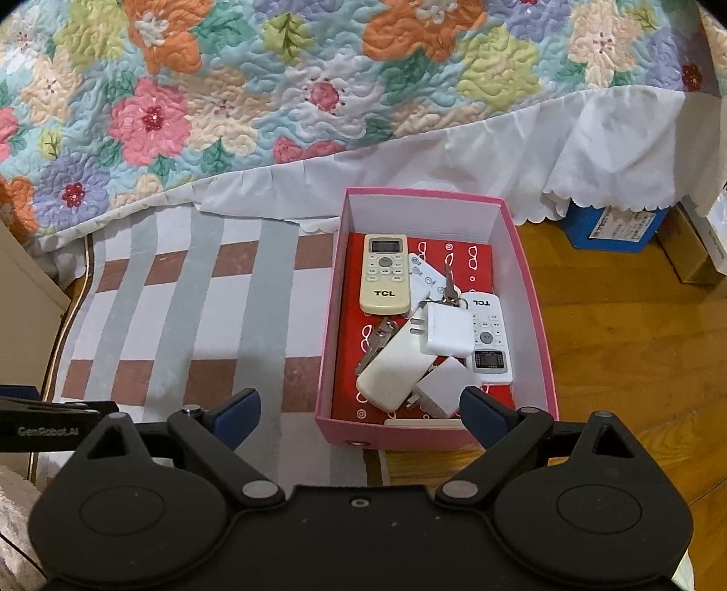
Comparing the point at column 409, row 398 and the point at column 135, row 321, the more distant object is the point at column 135, row 321.
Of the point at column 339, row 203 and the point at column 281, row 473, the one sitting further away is the point at column 339, row 203.
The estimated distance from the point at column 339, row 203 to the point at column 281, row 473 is 15 in.
